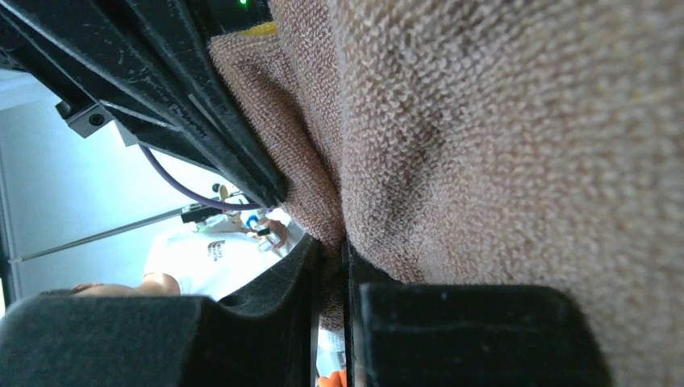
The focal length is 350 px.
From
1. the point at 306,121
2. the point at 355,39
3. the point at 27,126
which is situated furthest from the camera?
the point at 27,126

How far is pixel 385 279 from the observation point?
0.299ft

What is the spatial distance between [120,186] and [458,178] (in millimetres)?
2747

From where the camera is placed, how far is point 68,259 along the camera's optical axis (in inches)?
92.41

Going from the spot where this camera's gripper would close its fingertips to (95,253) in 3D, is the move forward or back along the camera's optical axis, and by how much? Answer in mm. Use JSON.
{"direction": "forward", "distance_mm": 2195}

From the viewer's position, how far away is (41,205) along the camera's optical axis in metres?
2.34

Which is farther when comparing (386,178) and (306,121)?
(306,121)

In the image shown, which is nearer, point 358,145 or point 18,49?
point 358,145

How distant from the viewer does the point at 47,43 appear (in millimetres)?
116

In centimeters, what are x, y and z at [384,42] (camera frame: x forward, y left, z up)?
(6.9, -0.7, 3.0)

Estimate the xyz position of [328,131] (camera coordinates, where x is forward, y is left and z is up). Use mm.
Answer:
(116, 7, 20)

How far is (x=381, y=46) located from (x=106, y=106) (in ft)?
0.42

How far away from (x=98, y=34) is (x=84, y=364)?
0.354ft

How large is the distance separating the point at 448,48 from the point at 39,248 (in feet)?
10.29

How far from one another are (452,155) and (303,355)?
0.05 meters

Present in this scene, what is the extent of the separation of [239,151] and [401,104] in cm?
6.6

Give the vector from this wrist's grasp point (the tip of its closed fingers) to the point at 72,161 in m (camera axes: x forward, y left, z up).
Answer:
(2.184, 1.851, 0.223)

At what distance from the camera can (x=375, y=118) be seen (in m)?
0.08

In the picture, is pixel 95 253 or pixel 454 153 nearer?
pixel 454 153

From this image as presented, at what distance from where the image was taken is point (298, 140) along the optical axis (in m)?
0.12

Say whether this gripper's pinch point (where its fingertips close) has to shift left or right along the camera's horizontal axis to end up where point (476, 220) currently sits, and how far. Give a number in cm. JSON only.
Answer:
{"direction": "right", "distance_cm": 3.4}

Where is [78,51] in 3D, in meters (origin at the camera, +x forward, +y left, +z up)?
(0.101, 0.079, 0.041)

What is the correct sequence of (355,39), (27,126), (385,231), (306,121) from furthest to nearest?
1. (27,126)
2. (306,121)
3. (385,231)
4. (355,39)

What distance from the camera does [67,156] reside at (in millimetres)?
2332

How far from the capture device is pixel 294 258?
10.5 centimetres

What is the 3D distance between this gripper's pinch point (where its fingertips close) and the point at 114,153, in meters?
2.70

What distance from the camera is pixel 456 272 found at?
0.297 ft
